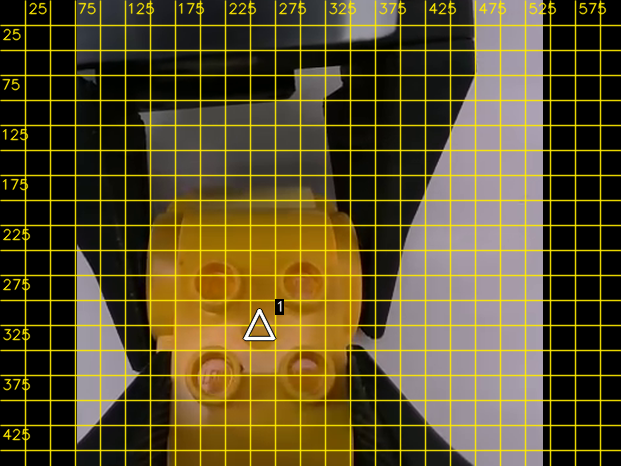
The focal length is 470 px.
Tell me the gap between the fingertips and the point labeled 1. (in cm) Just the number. 1.5
